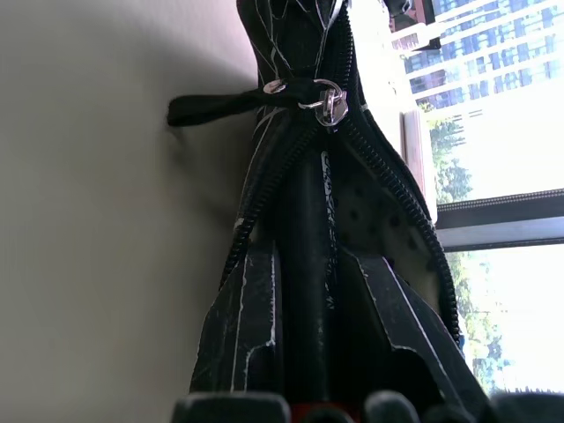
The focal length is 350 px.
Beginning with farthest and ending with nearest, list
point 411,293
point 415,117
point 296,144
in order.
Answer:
1. point 415,117
2. point 296,144
3. point 411,293

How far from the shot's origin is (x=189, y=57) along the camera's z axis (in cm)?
16.9

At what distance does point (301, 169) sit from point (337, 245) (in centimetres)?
2.3

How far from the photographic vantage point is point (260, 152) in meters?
0.103

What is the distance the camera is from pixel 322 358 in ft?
0.228

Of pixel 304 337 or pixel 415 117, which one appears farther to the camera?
pixel 415 117

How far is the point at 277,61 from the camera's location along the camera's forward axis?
0.359ft

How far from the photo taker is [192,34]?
0.572ft

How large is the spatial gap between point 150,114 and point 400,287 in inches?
4.71

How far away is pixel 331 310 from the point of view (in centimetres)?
7.5

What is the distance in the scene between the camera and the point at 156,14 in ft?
0.513

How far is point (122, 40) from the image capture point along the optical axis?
0.456 feet

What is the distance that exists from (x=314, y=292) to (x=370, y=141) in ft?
0.159

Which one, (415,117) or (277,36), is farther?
(415,117)

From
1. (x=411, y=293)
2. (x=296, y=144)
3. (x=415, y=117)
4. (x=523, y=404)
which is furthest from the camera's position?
(x=415, y=117)

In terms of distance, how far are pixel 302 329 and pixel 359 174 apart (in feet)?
0.164

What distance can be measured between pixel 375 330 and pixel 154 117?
0.402 ft

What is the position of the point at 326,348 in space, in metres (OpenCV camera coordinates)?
(0.010, 0.028, 0.070)

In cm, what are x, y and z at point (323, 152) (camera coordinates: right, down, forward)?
(1.3, -1.7, 10.0)

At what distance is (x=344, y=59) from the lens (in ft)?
0.340

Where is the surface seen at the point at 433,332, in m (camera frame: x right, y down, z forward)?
(0.027, 0.021, 0.061)
